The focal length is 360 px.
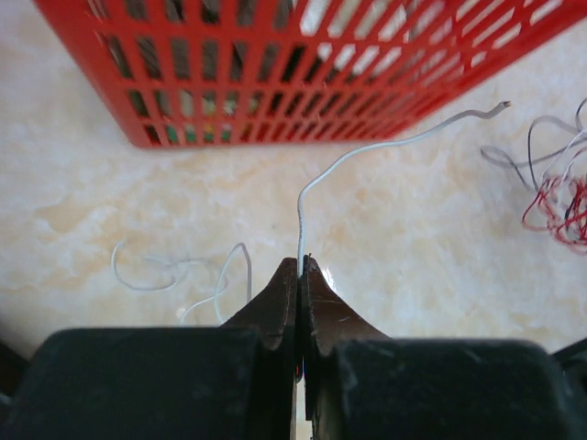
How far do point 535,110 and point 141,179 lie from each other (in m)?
0.48

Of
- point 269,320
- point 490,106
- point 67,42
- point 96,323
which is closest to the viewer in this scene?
point 269,320

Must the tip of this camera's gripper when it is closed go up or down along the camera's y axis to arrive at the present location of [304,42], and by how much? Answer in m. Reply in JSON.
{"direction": "up", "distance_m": 0.112}

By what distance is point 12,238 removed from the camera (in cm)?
26.7

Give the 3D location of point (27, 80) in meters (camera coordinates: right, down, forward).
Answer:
(-0.230, -0.119, 0.300)

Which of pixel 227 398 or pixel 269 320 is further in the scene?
pixel 269 320

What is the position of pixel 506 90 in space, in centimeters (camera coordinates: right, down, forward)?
(27.0, -16.9, 45.9)

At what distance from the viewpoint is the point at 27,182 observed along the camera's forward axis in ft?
0.92

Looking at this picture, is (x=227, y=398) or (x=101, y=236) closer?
(x=227, y=398)

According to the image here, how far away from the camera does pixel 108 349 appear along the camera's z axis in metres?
0.03

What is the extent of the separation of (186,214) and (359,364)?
0.966 ft

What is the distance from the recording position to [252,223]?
321 mm

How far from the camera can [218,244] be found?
1.012 feet

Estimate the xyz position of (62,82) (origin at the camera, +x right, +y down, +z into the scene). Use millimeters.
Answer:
(-205, -121, 308)

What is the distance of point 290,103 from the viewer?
10.49 inches

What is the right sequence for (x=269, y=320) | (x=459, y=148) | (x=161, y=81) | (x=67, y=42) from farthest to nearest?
(x=459, y=148), (x=161, y=81), (x=67, y=42), (x=269, y=320)

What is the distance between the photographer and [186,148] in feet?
1.05

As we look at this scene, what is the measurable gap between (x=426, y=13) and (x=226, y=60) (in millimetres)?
107

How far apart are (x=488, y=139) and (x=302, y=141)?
0.24m

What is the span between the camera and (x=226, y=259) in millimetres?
307

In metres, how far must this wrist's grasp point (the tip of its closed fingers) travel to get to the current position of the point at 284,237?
0.18

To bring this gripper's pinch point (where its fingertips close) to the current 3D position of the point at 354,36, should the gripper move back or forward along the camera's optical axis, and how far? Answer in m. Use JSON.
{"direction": "forward", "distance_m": 0.039}

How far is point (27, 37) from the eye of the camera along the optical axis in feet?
1.02

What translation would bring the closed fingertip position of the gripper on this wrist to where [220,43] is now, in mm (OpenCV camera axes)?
(-40, -108, 29)

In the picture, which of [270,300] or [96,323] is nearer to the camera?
[270,300]

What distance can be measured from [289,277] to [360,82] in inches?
6.61

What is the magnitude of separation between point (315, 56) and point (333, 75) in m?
0.03
